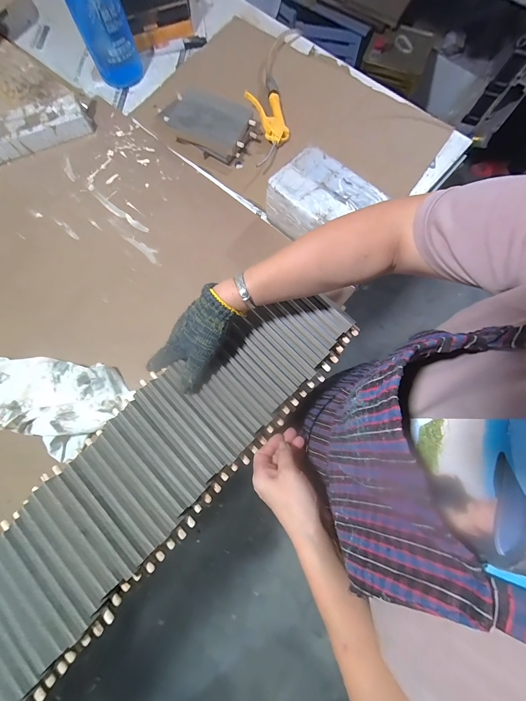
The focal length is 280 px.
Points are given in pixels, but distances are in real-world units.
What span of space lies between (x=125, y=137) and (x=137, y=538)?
78.2cm

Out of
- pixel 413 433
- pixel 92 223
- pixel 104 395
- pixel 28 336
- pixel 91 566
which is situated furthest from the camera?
pixel 92 223

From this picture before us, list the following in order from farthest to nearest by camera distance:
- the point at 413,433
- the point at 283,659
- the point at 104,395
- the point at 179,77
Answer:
the point at 283,659 > the point at 179,77 > the point at 104,395 > the point at 413,433

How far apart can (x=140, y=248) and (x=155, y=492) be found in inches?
17.56

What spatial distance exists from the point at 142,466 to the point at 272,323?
0.260 m

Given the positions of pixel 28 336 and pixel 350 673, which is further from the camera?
pixel 28 336

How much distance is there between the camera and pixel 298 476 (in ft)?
1.021

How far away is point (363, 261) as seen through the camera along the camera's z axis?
0.958ft

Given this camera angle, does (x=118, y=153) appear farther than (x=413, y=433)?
Yes

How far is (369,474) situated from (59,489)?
1.237 ft

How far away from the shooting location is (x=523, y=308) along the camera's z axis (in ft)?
0.642

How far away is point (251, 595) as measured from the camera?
1182 mm

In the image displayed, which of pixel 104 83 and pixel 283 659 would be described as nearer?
pixel 104 83

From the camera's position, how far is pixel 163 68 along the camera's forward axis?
0.726m

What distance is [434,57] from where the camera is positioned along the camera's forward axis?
1.335 meters

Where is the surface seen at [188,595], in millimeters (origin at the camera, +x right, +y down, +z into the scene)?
(-328, 1073, 1208)

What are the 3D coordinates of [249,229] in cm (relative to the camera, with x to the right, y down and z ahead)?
(-2.6, -24.2, 55.0)

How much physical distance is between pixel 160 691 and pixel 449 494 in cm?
166.7

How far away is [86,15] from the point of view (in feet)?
1.865

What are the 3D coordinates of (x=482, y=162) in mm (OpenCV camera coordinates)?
(1431, -1226, 1796)

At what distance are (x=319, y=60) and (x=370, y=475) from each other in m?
1.000

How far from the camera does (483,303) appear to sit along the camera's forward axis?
0.736 ft

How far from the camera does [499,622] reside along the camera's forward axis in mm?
133
